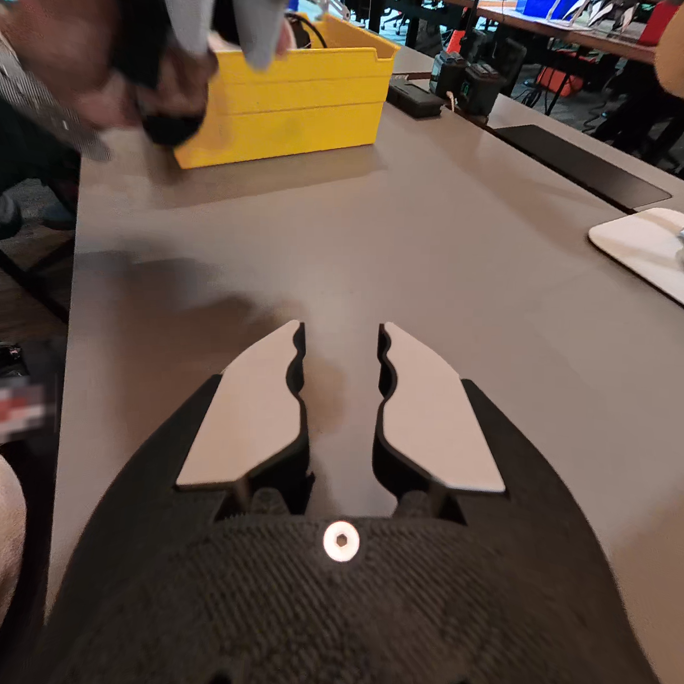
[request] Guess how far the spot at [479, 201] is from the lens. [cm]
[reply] I'd estimate 34.7 cm.
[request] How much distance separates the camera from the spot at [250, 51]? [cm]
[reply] It's about 17.4 cm away.
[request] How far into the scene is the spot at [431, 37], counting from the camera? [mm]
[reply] 2537 mm from the camera.
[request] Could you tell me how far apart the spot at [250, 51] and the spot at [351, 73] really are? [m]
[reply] That's roughly 0.218 m.
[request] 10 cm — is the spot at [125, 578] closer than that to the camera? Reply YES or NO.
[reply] YES
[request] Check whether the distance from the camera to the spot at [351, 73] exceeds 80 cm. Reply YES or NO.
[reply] NO
